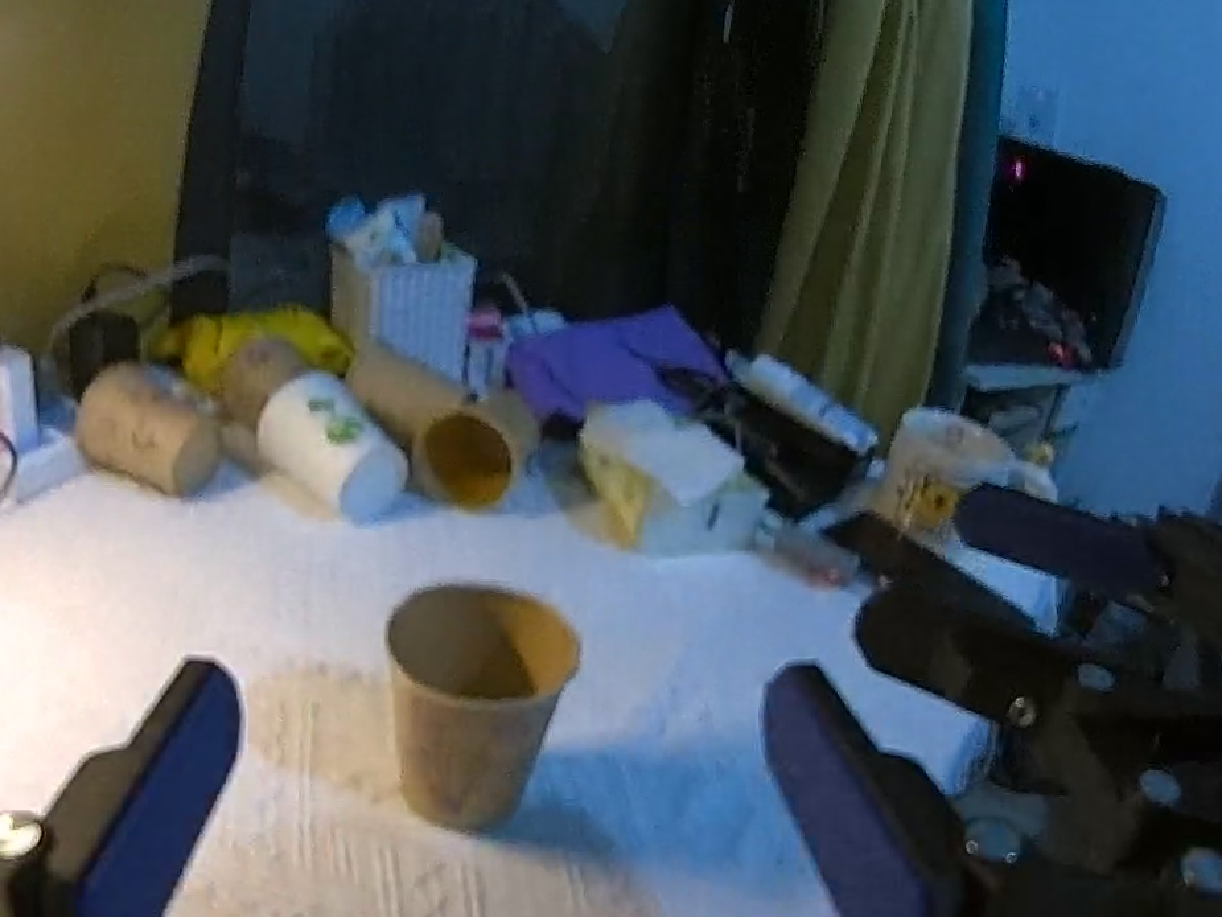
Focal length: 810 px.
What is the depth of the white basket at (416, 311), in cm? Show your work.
Real size ≈ 11.4 cm
Opposite edges: (331, 299), (468, 316)
Size in pixels = √((468 − 331)² + (316 − 299)²) = 138 px
Depth = focal length × real size / size in pixels = 810 × 11.4 / 138 = 66.9 cm
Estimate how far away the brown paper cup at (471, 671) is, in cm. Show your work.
Real size ≈ 9.6 cm
Opposite edges: (412, 808), (507, 590)
Size in pixels = √((507 − 412)² + (808 − 590)²) = 238 px
Depth = focal length × real size / size in pixels = 810 × 9.6 / 238 = 32.7 cm
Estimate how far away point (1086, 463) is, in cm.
164.1
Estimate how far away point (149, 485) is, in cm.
48.9
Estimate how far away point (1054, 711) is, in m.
0.110
